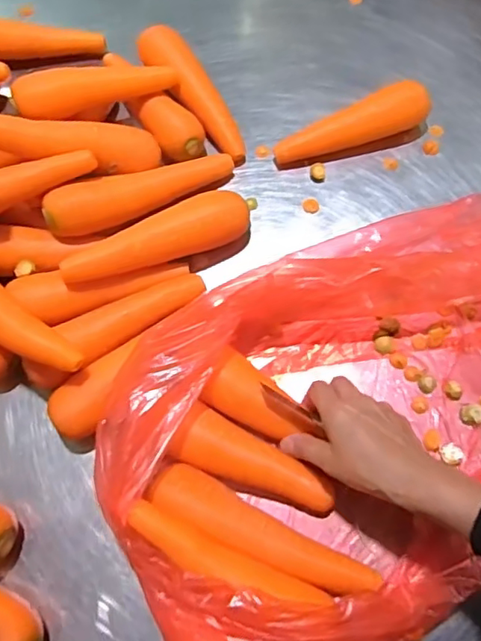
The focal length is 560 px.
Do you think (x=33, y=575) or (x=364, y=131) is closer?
(x=33, y=575)

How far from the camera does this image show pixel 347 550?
1.632 ft

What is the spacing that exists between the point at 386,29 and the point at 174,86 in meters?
0.285

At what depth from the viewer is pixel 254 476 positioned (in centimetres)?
48.8

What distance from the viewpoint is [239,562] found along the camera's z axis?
17.64 inches

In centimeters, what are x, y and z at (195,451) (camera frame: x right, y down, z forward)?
(-3.7, 10.9, 48.9)

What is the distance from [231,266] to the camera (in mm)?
590

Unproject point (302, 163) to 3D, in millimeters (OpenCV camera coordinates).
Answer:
(72, -182, 632)

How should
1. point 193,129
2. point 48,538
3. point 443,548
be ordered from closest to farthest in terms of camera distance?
point 443,548 → point 48,538 → point 193,129

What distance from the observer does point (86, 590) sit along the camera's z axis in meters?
0.491

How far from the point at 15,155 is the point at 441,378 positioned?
47.0 centimetres

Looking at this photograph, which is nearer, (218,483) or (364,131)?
(218,483)

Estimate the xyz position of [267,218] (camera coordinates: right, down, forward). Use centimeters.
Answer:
(3.1, -11.4, 61.2)

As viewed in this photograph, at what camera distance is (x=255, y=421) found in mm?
509

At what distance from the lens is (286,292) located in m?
0.491

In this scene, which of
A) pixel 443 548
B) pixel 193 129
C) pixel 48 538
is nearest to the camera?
pixel 443 548

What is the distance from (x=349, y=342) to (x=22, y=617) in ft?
1.191

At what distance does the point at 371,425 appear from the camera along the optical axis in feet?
1.443

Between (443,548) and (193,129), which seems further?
(193,129)

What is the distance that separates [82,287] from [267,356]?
0.626ft

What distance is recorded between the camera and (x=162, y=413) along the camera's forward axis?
468mm

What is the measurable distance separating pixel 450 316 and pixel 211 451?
0.274 meters

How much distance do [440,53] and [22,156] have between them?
1.658ft
